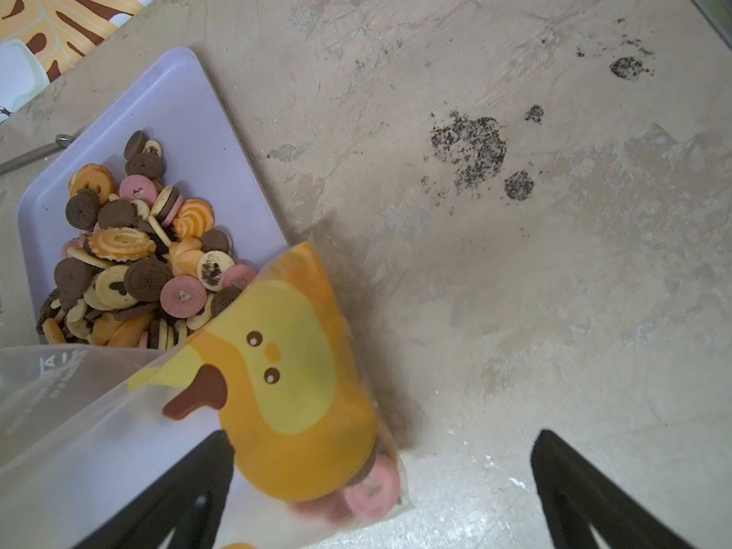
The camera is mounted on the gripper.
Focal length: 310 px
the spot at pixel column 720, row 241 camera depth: 16.3 cm
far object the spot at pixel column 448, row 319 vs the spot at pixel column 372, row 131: the spot at pixel column 372, row 131
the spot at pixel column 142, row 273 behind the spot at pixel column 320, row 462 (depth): 8.0 cm
